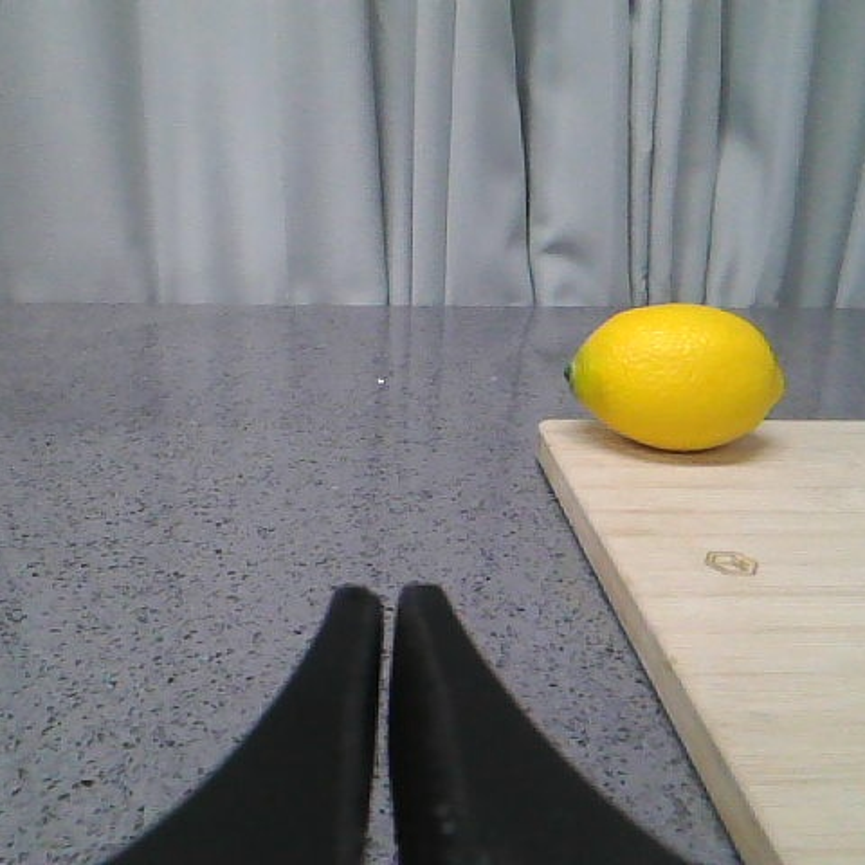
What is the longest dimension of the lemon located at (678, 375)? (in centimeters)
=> Around 9.1 cm, longest side.
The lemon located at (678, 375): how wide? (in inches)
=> That'd be about 2.5 in.
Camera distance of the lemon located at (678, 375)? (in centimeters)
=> Its depth is about 36.6 cm.
